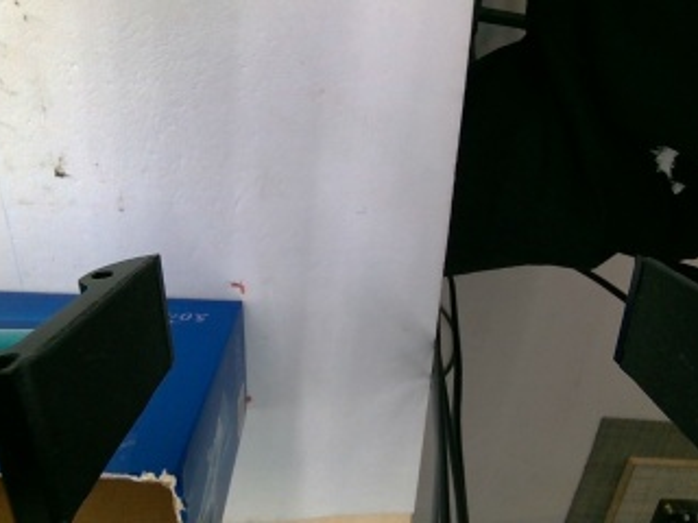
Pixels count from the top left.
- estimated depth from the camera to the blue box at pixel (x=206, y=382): 243mm.
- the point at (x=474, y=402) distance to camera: 1016mm.
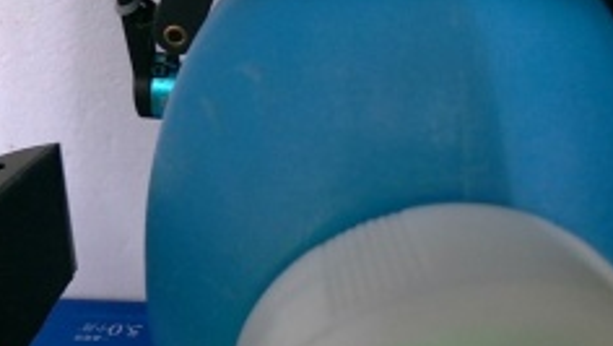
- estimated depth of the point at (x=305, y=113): 62mm.
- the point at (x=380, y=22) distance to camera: 61mm.
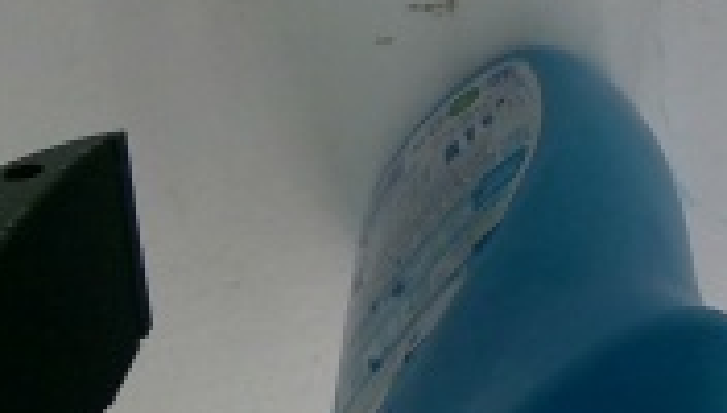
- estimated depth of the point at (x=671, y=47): 237mm.
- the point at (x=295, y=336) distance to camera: 282mm.
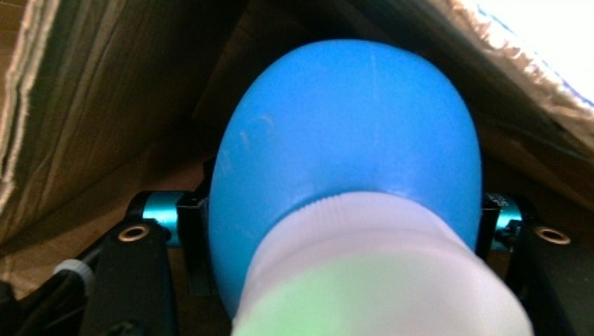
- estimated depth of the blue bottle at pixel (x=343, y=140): 72mm.
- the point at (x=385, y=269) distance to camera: 50mm.
